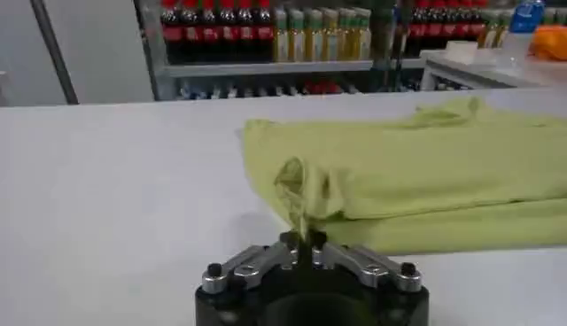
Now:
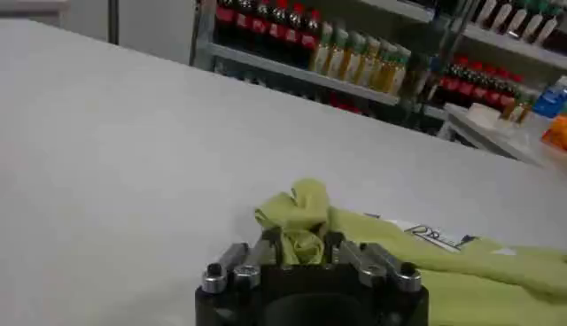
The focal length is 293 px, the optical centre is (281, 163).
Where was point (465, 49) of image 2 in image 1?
out of view
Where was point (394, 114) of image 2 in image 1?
[372, 77]
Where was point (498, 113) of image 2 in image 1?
[475, 44]
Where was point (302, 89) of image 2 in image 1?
[273, 83]
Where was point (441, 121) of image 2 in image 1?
[421, 70]
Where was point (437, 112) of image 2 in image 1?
[414, 62]
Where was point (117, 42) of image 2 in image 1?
[75, 94]
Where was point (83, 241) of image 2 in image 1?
out of view
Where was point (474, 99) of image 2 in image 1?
[446, 38]
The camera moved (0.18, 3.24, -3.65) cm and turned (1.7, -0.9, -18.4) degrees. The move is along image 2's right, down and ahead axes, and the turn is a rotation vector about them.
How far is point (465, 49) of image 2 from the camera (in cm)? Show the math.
Same point in image 1: out of view, so can't triangulate
Depth by eye ~ 147.0 cm
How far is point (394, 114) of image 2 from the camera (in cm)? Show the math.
Same point in image 1: (372, 77)
Lens distortion: small
Corrected for the turn = (372, 77) rotated by (-1.7, 0.9, 18.4) degrees = (398, 119)
Disparity in y = 119 - 114 = 5 px, too small to triangulate
Depth by eye ~ 133.0 cm
